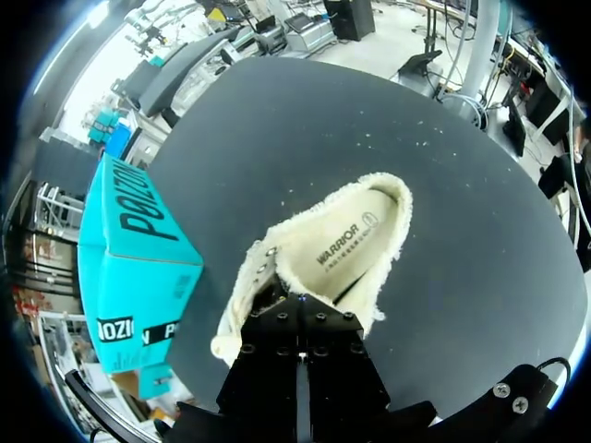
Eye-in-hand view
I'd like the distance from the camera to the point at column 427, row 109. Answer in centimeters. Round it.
About 20 centimeters.
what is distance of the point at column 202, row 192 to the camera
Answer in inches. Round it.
12 inches from the camera.
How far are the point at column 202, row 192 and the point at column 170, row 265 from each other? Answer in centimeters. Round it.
Best guess: 14 centimeters.
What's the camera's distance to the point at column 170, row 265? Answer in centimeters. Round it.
Close to 20 centimeters.
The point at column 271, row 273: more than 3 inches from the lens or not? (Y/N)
Y
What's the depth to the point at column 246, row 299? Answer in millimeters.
I'd say 142 millimeters.
